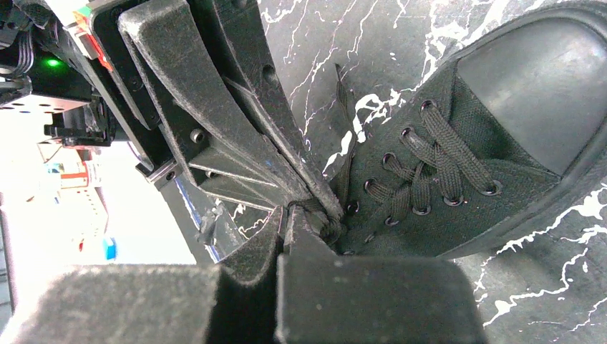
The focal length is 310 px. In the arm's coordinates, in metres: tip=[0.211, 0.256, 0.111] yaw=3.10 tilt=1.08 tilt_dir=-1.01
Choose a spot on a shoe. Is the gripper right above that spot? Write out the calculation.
Shoe: at (467, 173)
Where the gripper would land: (390, 194)
Gap right in the image: about 0.064 m
Gap up in the image: about 0.019 m
Image right, in the arm's axes = (cos(yaw), sin(yaw)) = (cos(3.10), sin(3.10)) = (-0.999, 0.042)
Image up, in the arm's axes = (-sin(yaw), cos(yaw)) = (-0.042, -0.999)
Move = gap right * image right + gap up * image up = 0.064 * (-0.999, 0.042) + 0.019 * (-0.042, -0.999) = (-0.065, -0.016) m
Goal = tip + move = (0.211, 0.256) + (-0.065, -0.016) = (0.146, 0.240) m
Distance to move = sqrt((-0.065)^2 + (-0.016)^2) = 0.067 m
Lined up (within 0.02 m)? 0.067 >= 0.02, so no
